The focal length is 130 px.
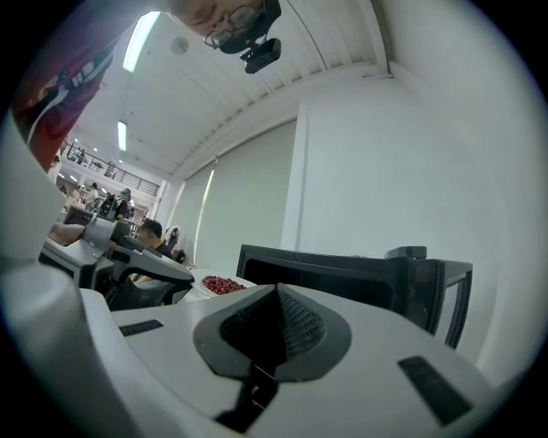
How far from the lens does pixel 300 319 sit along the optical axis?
0.073m

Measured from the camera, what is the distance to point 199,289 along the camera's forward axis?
13.9cm

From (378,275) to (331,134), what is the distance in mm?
1075

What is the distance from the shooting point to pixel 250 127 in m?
1.887

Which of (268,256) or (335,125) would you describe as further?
(335,125)

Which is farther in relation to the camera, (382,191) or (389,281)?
(382,191)

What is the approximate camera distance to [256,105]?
1697mm

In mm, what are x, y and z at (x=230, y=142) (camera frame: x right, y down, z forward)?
(-870, -1448, 2155)

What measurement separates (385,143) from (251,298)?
104.7 centimetres

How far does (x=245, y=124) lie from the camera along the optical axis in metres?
1.888

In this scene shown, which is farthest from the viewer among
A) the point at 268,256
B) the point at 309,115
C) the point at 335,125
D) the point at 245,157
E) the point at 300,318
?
the point at 245,157

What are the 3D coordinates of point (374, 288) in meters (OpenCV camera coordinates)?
(0.175, 0.125, 0.183)

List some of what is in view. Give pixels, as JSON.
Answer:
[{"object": "plate", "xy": [214, 287]}]

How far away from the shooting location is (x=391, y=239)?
481 mm

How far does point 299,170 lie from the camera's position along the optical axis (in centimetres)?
91.8

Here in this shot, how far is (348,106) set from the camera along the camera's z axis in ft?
2.892

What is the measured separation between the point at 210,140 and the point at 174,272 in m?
3.131

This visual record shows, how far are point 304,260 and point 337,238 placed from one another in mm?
455
